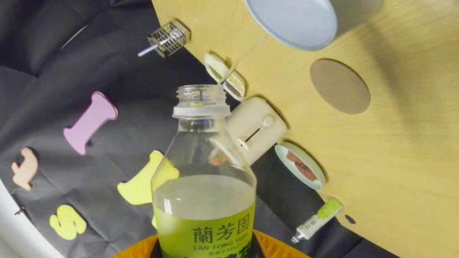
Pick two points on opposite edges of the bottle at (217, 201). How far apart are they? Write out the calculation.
Actual span: about 5.3 cm
Edges: (153, 201), (254, 201)
Apparent span = 254 - 153 = 101 px
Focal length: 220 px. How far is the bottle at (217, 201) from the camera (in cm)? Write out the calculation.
Depth = focal length * actual span / apparent span = 220 * 5.3 / 101 = 11.5 cm
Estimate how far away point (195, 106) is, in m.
0.111
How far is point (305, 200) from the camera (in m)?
0.811
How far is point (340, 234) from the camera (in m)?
0.803
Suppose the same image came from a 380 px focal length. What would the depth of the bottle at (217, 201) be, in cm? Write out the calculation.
Depth = focal length * actual span / apparent span = 380 * 5.3 / 101 = 19.9 cm
